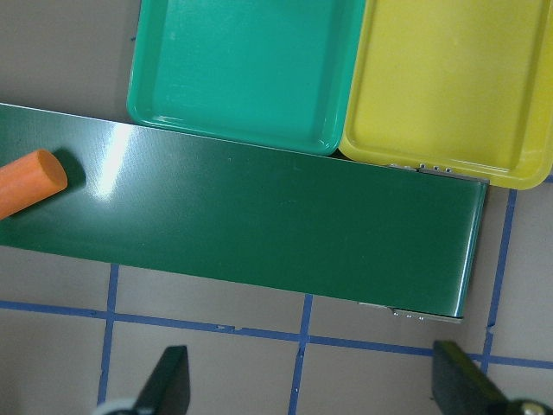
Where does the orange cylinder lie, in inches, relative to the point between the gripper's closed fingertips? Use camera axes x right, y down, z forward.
(-10.1, -3.4, 9.5)
